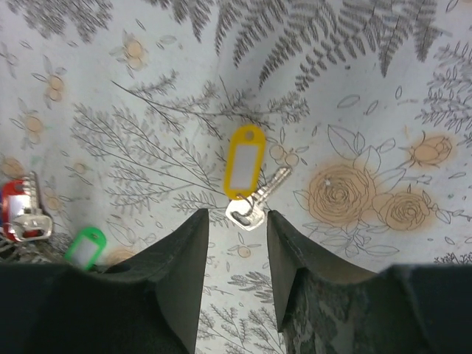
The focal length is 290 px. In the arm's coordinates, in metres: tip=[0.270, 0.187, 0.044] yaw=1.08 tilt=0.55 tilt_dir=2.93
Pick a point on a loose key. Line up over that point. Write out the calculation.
Loose key: at (251, 211)
Spot straight below the gripper: (248, 187)
Offset right in the image ≈ 0.002 m
Offset up in the image ≈ -0.017 m
Image right, in the arm's axes = (cos(yaw), sin(yaw)) = (cos(1.08), sin(1.08)) = (0.471, 0.882)
Image up, in the arm's axes = (-sin(yaw), cos(yaw)) = (-0.882, 0.471)
Move = offset right × image right + offset up × image up = 0.002 × (0.471, 0.882) + (-0.017) × (-0.882, 0.471) = (0.016, -0.006) m
Target = tip + move = (0.270, 0.187) + (0.016, -0.006) = (0.286, 0.181) m
Length of the move = √(0.016² + (-0.006)²) = 0.017 m
Lined up before moving (within 0.02 m)? 0.017 < 0.02, so yes
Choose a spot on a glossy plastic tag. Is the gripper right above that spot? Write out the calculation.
Glossy plastic tag: at (244, 169)
Spot straight below the gripper: (248, 187)
Offset right in the image ≈ -0.003 m
Offset up in the image ≈ 0.011 m
Image right, in the arm's axes = (cos(yaw), sin(yaw)) = (cos(1.08), sin(1.08)) = (0.471, 0.882)
Image up, in the arm's axes = (-sin(yaw), cos(yaw)) = (-0.882, 0.471)
Move = offset right × image right + offset up × image up = -0.003 × (0.471, 0.882) + 0.011 × (-0.882, 0.471) = (-0.011, 0.003) m
Target = tip + move = (0.270, 0.187) + (-0.011, 0.003) = (0.259, 0.190) m
Length of the move = √((-0.011)² + 0.003²) = 0.011 m
Lined up (within 0.02 m)? 0.011 < 0.02, so yes
